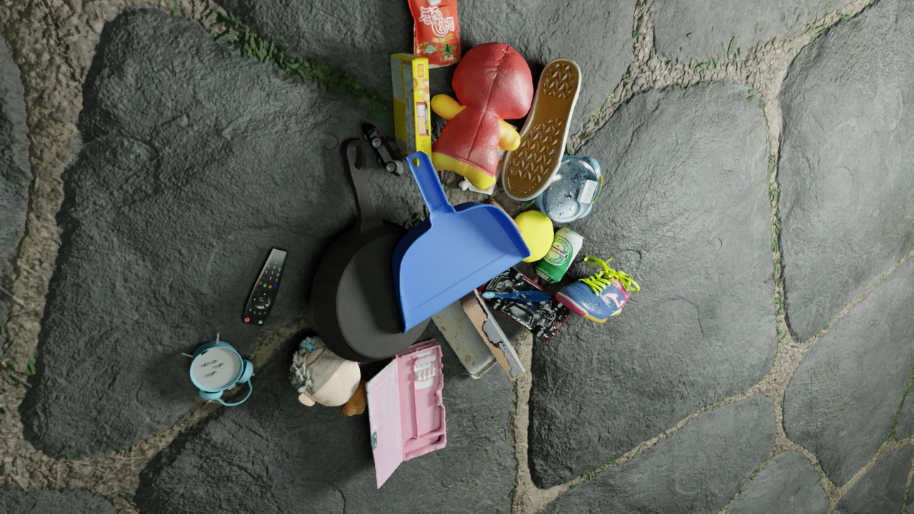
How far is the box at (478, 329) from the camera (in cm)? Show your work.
Opposite edges: (461, 298), (512, 380)
True size ≈ 17.2 cm
Size in pixels = √((512 - 461)² + (380 - 298)²) = 97 px
Focal length ≈ 660 px
Distance = focal length × true size / size in pixels = 660 × 17.2 / 97 = 117.0 cm
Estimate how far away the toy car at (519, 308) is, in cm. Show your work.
Opposite edges: (490, 279), (560, 329)
True size ≈ 15.7 cm
Size in pixels = √((560 - 490)² + (329 - 279)²) = 86 px
Distance = focal length × true size / size in pixels = 660 × 15.7 / 86 = 120.5 cm
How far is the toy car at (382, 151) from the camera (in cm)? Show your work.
Opposite edges: (368, 122), (399, 176)
True size ≈ 9.2 cm
Size in pixels = √((399 - 368)² + (176 - 122)²) = 62 px
Distance = focal length × true size / size in pixels = 660 × 9.2 / 62 = 97.9 cm
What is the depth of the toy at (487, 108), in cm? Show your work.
Opposite edges: (482, 43), (482, 191)
True size ≈ 22.0 cm
Size in pixels = 191 - 43 = 148 px
Distance = focal length × true size / size in pixels = 660 × 22.0 / 148 = 98.1 cm
